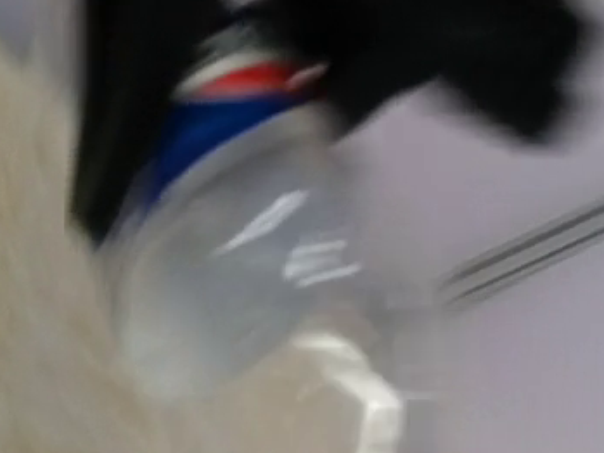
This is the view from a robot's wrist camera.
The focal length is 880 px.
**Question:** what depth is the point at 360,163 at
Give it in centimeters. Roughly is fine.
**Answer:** 80

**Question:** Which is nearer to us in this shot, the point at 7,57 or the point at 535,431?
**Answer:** point at 7,57

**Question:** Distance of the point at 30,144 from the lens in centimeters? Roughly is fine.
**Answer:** 60

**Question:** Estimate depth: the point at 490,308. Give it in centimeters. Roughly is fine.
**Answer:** 92

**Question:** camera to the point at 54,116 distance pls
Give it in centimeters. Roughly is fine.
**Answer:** 64

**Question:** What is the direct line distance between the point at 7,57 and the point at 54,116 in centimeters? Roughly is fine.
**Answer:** 5

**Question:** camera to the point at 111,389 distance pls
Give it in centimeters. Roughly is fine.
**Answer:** 56

